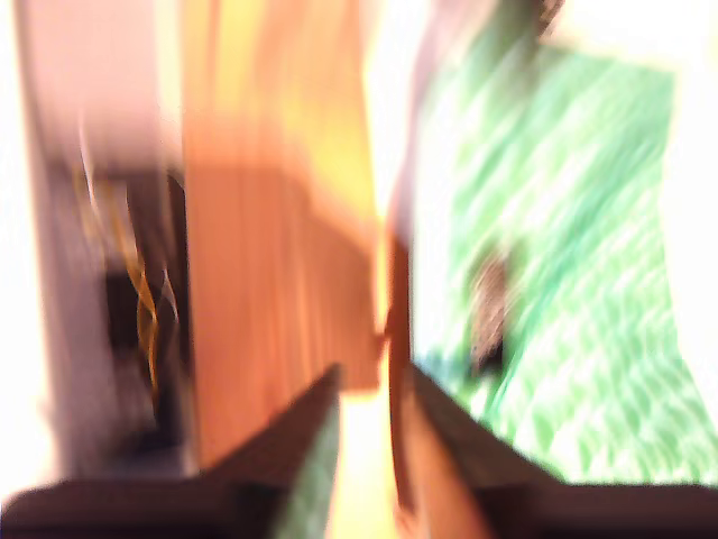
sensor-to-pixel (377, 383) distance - 26.2 centimeters.
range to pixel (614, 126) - 29.4 centimeters.
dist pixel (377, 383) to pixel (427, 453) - 16.6 centimeters.
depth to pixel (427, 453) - 9.8 centimeters.
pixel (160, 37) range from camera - 25.1 centimeters.
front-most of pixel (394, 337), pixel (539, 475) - Pixel (539, 475).
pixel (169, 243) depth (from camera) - 24.8 centimeters.
